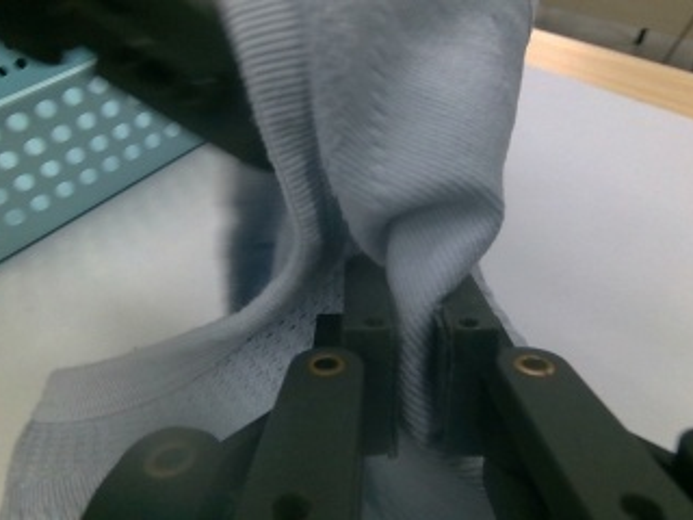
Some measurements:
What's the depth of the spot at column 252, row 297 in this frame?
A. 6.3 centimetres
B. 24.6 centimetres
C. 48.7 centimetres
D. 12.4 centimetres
B
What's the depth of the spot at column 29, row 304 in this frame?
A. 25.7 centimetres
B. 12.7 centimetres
A
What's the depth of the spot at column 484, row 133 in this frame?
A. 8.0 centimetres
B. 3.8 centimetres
A
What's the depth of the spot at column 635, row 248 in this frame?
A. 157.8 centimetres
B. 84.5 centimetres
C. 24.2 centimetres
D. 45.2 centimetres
C
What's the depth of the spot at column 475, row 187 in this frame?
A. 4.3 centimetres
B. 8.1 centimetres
B
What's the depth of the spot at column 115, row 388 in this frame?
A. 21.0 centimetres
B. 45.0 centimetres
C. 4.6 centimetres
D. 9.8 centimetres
A
